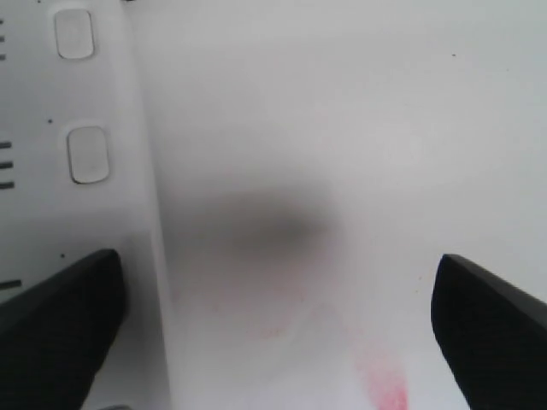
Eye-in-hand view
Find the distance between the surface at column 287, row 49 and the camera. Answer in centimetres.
16.3cm

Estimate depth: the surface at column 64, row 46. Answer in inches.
4.9in

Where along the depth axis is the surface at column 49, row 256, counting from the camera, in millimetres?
115mm

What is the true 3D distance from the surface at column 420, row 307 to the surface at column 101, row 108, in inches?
5.0in

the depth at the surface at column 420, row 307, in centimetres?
15.5cm

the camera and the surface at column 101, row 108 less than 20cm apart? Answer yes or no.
yes

